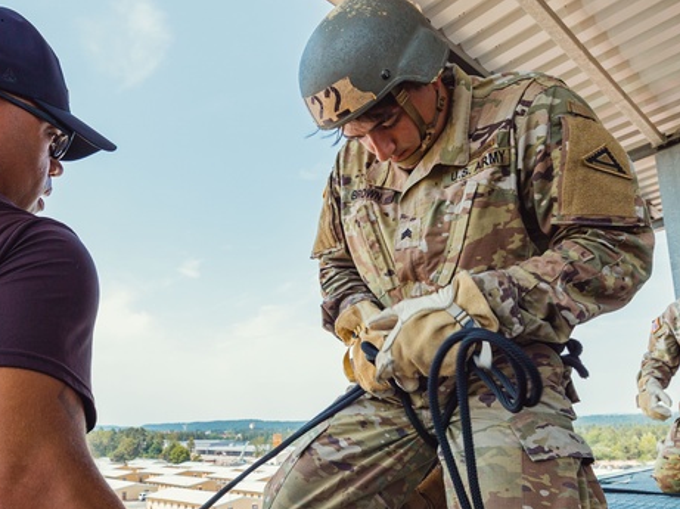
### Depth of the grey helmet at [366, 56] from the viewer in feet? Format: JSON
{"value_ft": 4.4}

